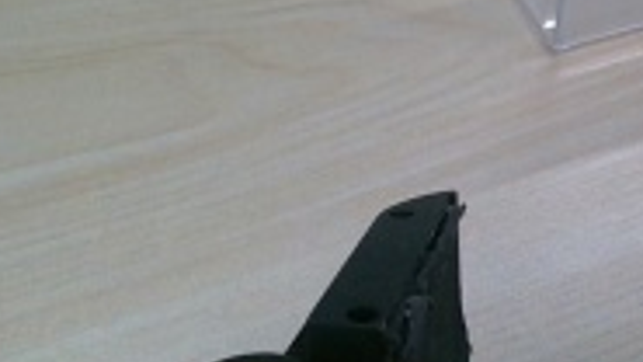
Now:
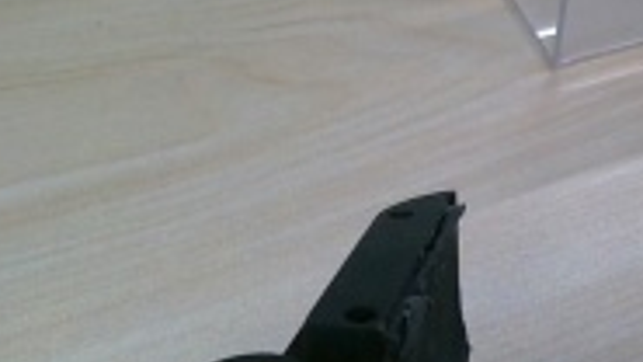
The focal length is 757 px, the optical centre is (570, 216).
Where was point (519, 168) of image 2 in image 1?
[517, 153]
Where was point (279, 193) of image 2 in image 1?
[276, 178]
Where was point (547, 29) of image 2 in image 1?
[546, 14]
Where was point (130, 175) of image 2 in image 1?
[127, 161]
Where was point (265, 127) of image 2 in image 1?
[262, 112]
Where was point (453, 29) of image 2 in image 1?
[452, 14]
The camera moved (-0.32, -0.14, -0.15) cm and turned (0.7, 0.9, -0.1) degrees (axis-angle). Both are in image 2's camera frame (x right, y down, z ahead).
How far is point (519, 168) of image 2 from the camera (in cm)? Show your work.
In image 1: (517, 153)
Lens distortion: small
With the camera's turn undone = (517, 153) rotated by (-0.7, -0.9, 0.1) degrees = (505, 162)
Parallax in x = 505 − 519 = -14 px
Pixels from centre = 505 − 570 = -65 px
Depth = (focal length × move right − pixels from centre × move ahead) / parallax = (757 × (-0.32) − (-65) × (-0.15)) / (-14) = (-242.24 − 9.75) / (-14) = -251.99 / (-14) = 18.0 cm
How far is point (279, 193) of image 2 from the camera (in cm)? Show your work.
In image 1: (276, 178)
Lens distortion: small
With the camera's turn undone = (276, 178) rotated by (-0.7, -0.9, 0.1) degrees = (262, 187)
Parallax in x = 262 − 279 = -17 px
Pixels from centre = 262 − 570 = -308 px
Depth = (focal length × move right − pixels from centre × move ahead) / parallax = (757 × (-0.32) − (-308) × (-0.15)) / (-17) = (-242.24 − 46.2) / (-17) = -288.44 / (-17) = 17.0 cm
